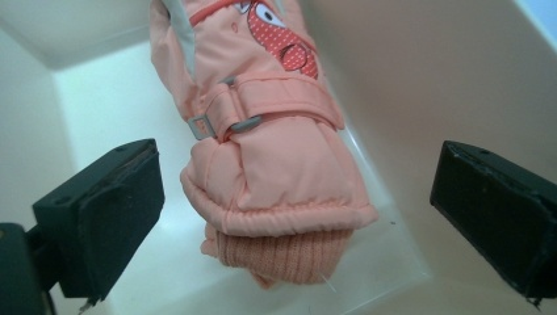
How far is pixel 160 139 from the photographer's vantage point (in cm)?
21.6

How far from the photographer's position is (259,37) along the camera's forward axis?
13.3 centimetres

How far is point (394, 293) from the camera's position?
19.1 centimetres

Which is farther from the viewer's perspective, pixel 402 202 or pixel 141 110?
pixel 141 110

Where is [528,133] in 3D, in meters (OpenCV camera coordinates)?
(0.087, -0.009, 0.098)

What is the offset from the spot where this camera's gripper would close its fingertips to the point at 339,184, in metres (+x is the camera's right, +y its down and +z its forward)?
(0.019, 0.015, 0.003)

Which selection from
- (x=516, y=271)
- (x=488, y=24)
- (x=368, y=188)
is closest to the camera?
(x=516, y=271)

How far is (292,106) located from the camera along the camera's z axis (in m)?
0.114

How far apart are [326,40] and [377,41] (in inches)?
2.63

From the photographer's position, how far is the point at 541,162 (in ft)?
0.279

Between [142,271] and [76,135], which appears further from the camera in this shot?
[76,135]

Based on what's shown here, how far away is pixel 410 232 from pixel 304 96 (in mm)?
140

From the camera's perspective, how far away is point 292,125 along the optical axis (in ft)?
0.367

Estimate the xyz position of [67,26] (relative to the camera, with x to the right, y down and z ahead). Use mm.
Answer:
(-163, -101, 218)

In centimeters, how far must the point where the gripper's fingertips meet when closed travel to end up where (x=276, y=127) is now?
0.9

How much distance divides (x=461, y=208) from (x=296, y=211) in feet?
0.165

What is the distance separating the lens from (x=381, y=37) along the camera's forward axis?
156mm

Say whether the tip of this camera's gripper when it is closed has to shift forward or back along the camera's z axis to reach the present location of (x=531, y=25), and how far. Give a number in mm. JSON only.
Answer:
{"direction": "back", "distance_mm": 21}

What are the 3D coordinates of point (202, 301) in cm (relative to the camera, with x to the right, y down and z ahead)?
(-4.9, 9.4, 18.5)

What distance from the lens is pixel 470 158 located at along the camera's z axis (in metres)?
0.077

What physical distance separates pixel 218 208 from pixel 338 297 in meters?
0.127

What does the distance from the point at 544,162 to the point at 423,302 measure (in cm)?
13.1

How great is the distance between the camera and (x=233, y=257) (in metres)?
0.110

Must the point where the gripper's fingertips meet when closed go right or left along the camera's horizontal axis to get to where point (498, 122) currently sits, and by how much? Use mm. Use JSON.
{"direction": "right", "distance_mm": 71}

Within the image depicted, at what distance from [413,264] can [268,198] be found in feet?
0.491

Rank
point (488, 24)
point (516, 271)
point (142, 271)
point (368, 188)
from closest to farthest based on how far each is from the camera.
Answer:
point (516, 271), point (488, 24), point (142, 271), point (368, 188)

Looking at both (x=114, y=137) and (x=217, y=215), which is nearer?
(x=217, y=215)
